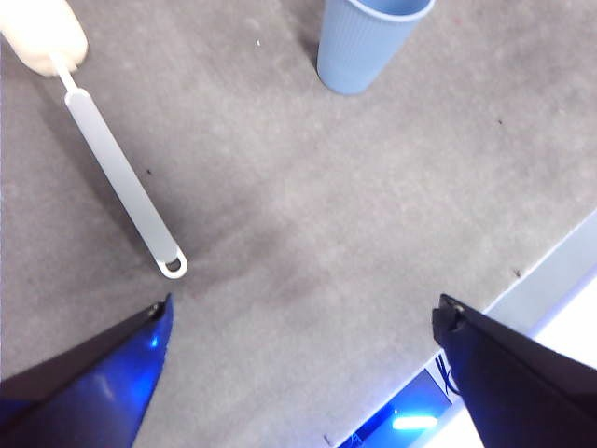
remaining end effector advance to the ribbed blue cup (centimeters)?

~23.9 centimetres

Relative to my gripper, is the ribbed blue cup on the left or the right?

right

